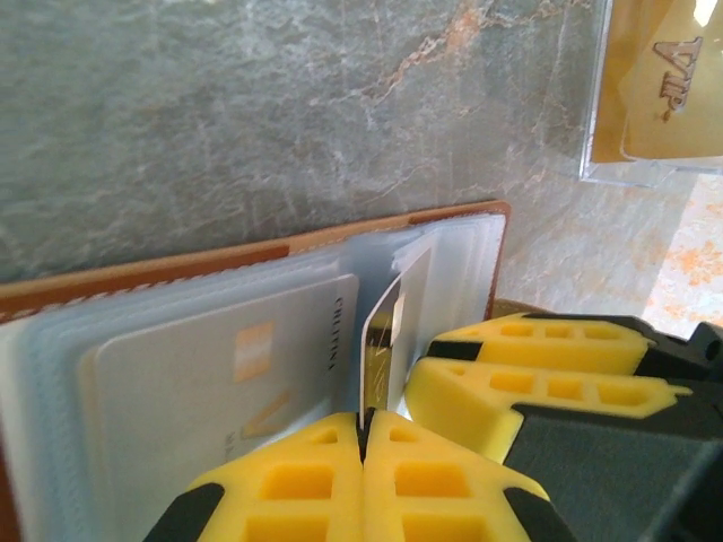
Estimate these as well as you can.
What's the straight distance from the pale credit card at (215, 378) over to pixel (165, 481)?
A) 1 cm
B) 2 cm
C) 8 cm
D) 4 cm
B

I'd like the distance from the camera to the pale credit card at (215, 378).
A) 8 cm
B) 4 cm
A

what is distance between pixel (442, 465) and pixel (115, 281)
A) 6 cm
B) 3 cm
A

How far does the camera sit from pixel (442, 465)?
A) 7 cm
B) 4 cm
A

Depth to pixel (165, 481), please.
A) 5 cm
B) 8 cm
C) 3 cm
B

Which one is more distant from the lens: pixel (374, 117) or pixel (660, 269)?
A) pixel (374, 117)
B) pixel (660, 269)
B

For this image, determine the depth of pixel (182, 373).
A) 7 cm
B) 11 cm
A

